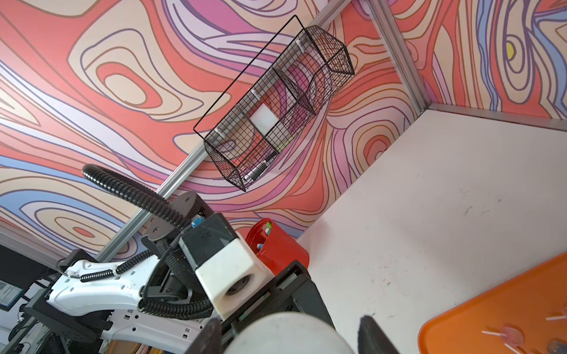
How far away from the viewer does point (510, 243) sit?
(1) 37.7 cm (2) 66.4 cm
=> (1) 37.7 cm
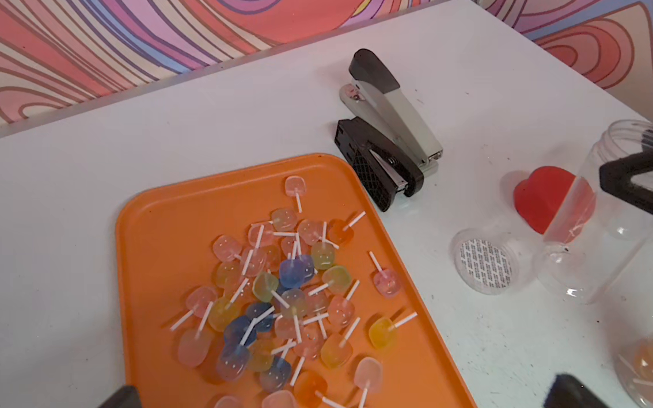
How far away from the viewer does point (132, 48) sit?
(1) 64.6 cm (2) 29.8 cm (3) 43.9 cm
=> (3) 43.9 cm
